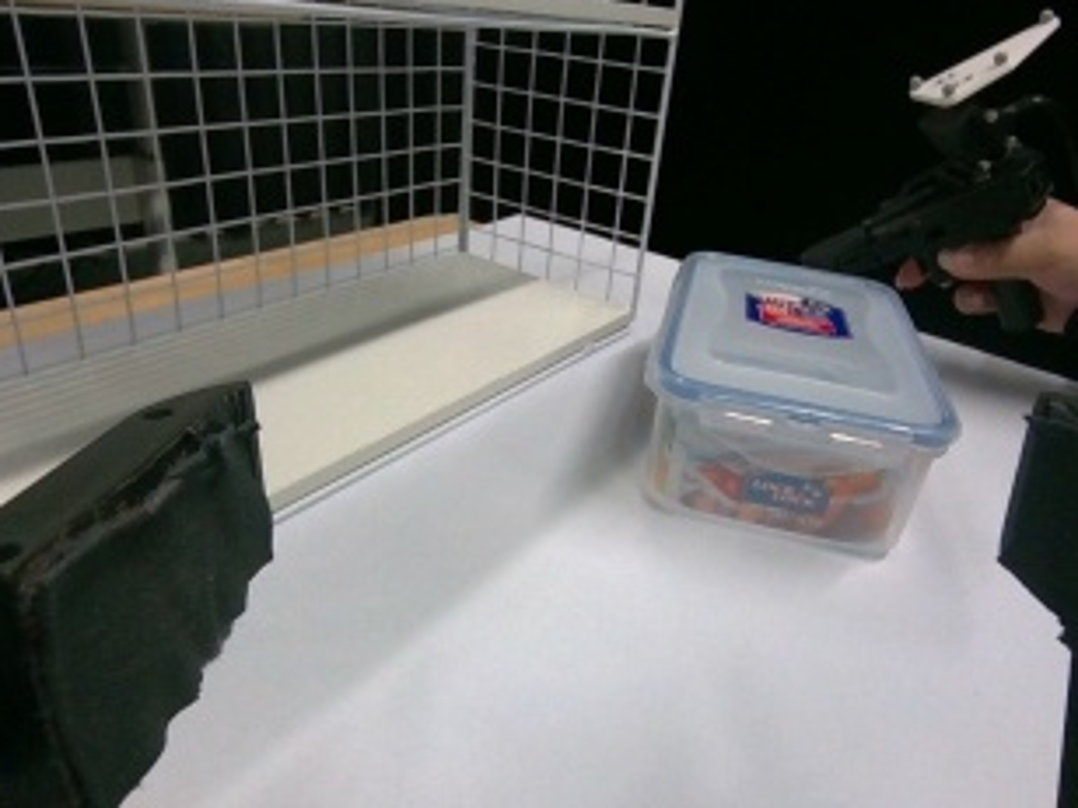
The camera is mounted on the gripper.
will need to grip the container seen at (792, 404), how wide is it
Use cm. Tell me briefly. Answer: The container seen at (792, 404) is approximately 12.4 centimeters in width.
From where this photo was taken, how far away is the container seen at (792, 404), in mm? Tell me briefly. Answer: The container seen at (792, 404) appears at a camera distance of 298 millimeters.
